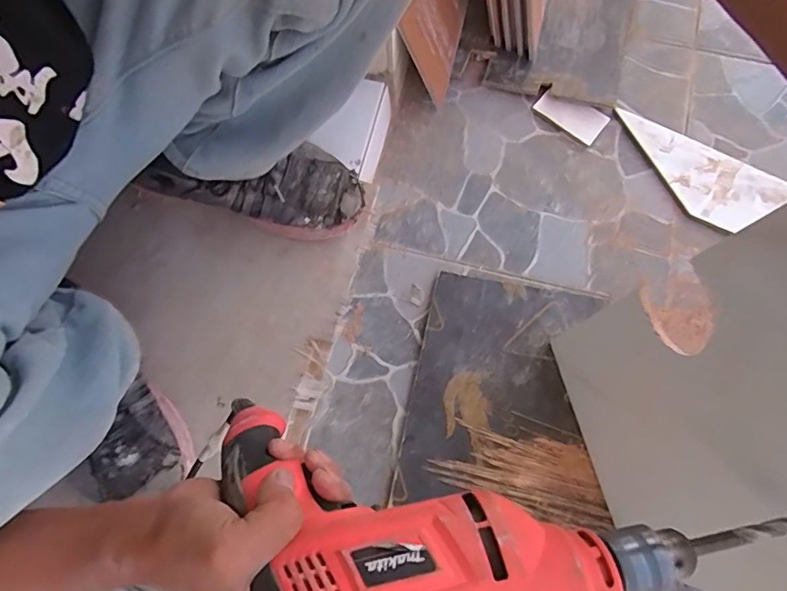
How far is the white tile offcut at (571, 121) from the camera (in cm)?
71.3
